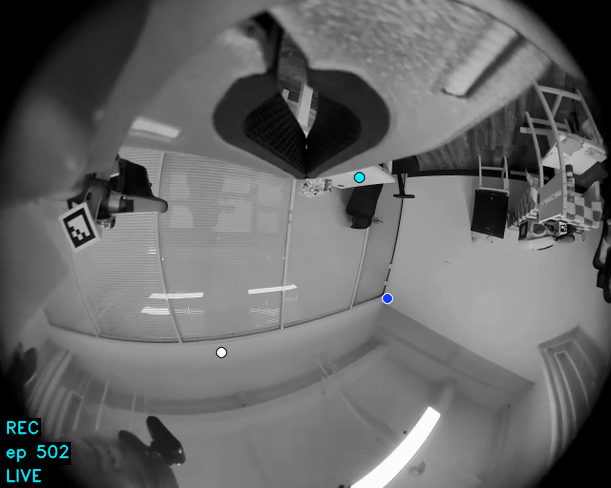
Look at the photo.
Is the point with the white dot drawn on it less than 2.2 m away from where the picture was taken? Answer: yes
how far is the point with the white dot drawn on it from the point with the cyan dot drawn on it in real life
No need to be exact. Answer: My estimate is 2.2 m.
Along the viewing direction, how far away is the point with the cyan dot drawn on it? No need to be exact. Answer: Around 1.0 m.
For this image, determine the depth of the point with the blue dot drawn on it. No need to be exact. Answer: Roughly 2.5 m from the viewpoint.
